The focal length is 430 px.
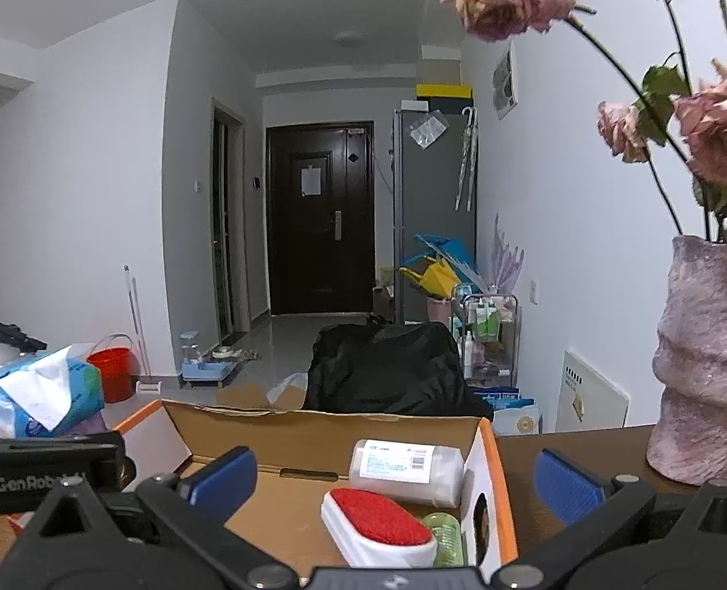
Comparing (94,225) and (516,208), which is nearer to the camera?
(516,208)

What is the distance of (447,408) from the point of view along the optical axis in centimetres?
127.7

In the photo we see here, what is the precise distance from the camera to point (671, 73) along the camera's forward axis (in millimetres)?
210

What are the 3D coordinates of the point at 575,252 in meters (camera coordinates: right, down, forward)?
(0.675, -0.152, 1.260)

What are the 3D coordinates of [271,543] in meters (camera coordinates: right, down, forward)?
(-0.077, 0.193, 0.292)

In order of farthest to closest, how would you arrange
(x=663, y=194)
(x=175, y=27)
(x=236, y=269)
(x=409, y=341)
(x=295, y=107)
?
(x=295, y=107), (x=236, y=269), (x=175, y=27), (x=409, y=341), (x=663, y=194)

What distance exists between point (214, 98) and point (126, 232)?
57.13 inches

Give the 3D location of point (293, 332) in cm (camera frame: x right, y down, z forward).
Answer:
(-66.0, 34.3, 401.9)

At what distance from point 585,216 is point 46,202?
10.663 ft

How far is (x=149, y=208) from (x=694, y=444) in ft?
9.234

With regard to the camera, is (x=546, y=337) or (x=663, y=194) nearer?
(x=663, y=194)

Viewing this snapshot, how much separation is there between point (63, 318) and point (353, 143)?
3.309 metres

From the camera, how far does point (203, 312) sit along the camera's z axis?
10.320 feet

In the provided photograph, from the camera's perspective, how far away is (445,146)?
9.091ft

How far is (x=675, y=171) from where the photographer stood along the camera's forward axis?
2.282 feet

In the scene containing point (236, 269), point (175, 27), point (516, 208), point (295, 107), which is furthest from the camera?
point (295, 107)

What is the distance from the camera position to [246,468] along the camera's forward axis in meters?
0.116

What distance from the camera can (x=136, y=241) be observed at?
8.122 ft

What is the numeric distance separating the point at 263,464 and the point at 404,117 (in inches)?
108.58

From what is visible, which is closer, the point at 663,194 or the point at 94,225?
the point at 663,194

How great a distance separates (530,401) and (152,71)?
9.578ft

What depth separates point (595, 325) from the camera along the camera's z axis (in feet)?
3.652

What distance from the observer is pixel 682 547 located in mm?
46
